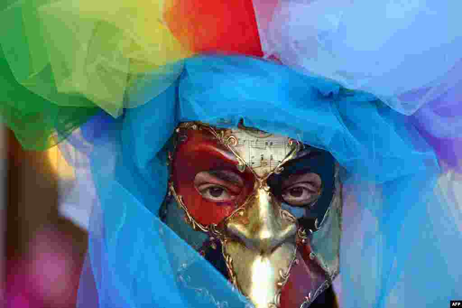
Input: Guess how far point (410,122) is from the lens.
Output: 76.9 centimetres
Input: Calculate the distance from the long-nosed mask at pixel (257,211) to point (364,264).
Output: 9.8 centimetres
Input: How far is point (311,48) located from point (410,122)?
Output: 11.1 centimetres
